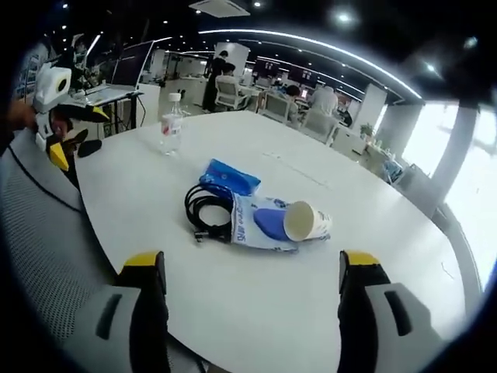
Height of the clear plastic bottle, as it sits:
17cm
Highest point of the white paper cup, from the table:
8cm
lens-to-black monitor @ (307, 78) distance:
257cm
